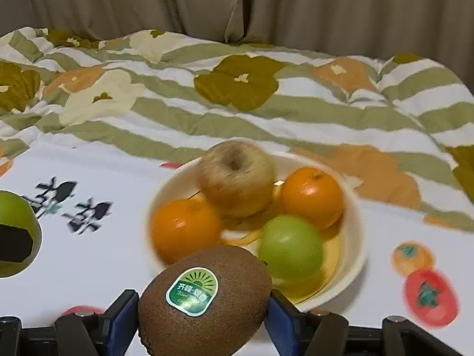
> If you scanned the image starting at its left edge, which would you reach last, the green apple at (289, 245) or the kiwi?
the green apple
> Sweeping across the image from its left edge, which of the green apple or the kiwi would the gripper draw level with first?
the kiwi
> Making a collage where they overlap and the real depth order is kept, which of the green apple or the kiwi goes behind?
the green apple
